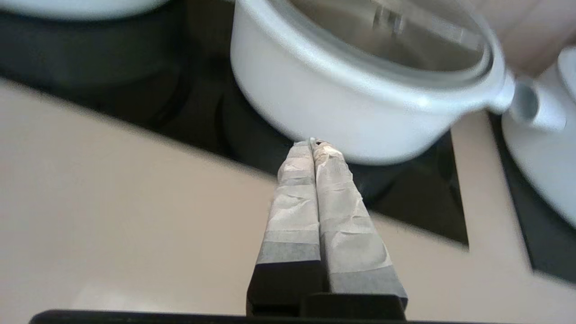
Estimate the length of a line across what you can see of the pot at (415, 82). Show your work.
Real size ≈ 32.5 cm
Edge pixels: (237, 82), (514, 82)
Size in pixels = 514 - 237 = 277 px
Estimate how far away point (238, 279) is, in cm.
24.2
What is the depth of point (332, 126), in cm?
29.7
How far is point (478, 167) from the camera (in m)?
0.398
